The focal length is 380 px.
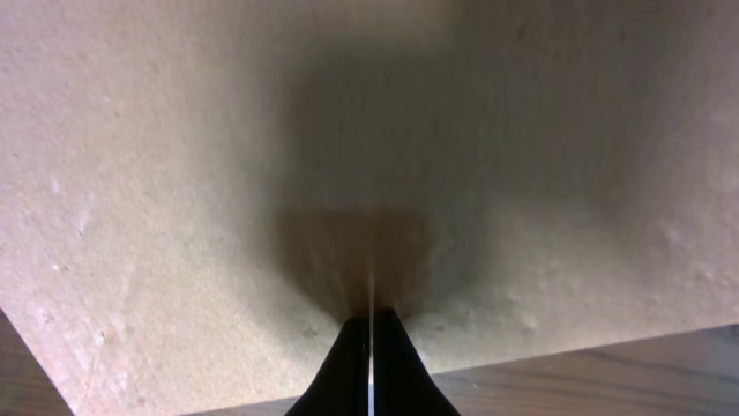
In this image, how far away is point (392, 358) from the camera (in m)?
0.068

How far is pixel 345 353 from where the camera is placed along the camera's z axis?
0.071m
